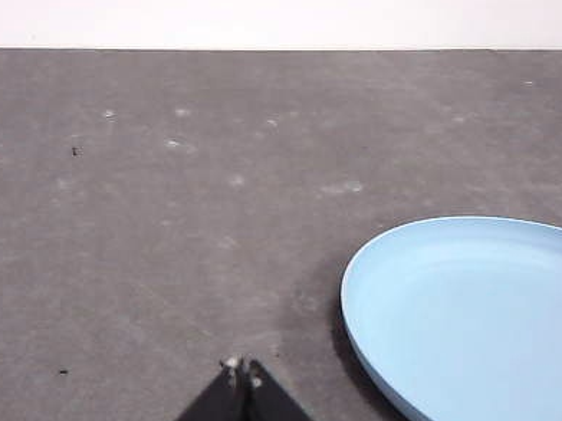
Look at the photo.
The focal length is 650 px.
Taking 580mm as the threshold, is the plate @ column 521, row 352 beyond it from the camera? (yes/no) no
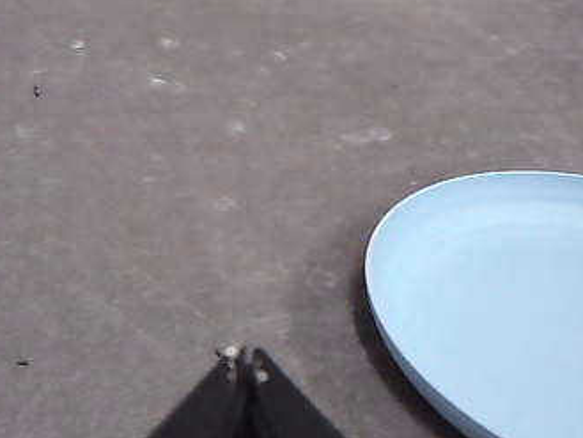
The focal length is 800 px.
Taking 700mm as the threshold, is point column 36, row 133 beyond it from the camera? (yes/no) no
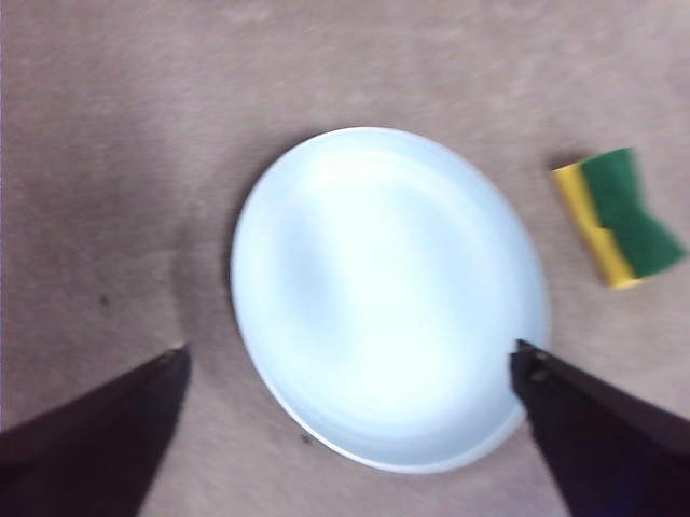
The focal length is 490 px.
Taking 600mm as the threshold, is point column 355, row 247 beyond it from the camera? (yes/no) no
